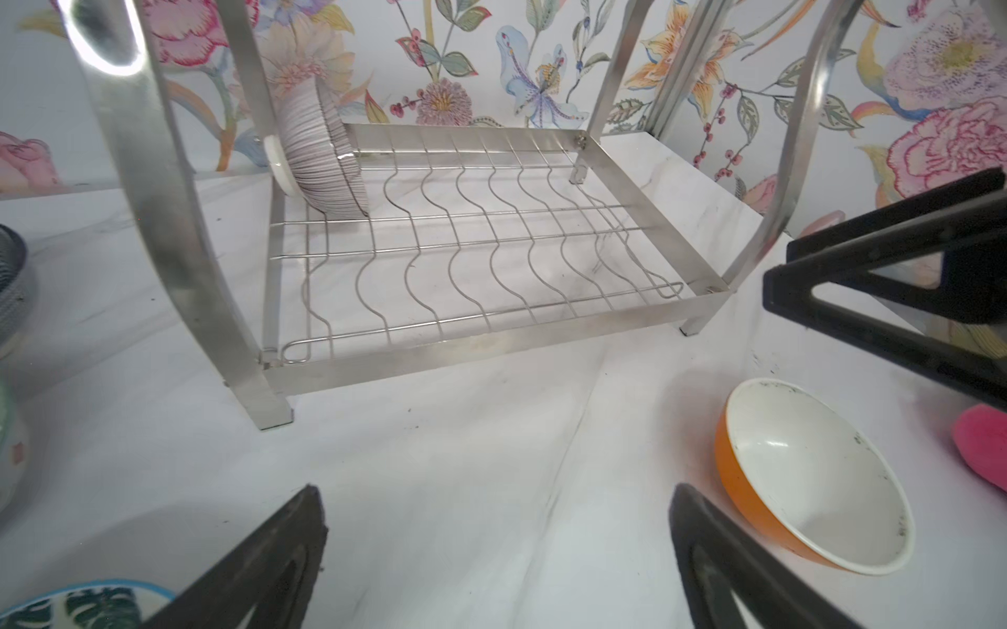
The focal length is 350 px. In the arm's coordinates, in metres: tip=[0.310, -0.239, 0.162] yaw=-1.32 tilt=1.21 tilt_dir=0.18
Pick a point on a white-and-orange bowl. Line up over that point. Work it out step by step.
White-and-orange bowl: at (812, 473)
Going straight down, the gripper lands at: (450, 588)
Offset right in the picture ~ 0.283 m
Offset up in the picture ~ 0.068 m
Picture right, in the arm's axes = (cos(yaw), sin(yaw)) = (cos(-1.32), sin(-1.32)) = (0.248, -0.969)
Picture up, in the arm's axes = (-sin(yaw), cos(yaw)) = (0.969, 0.248)
Move = offset right * picture right + offset up * picture up = 0.283 * (0.248, -0.969) + 0.068 * (0.969, 0.248) = (0.136, -0.257) m
Target = tip + move = (0.310, -0.239) + (0.136, -0.257) = (0.446, -0.496) m
Distance to move = sqrt(0.136**2 + (-0.257)**2) = 0.291 m
Lined up before moving (within 0.02 m)? 0.291 >= 0.02, so no
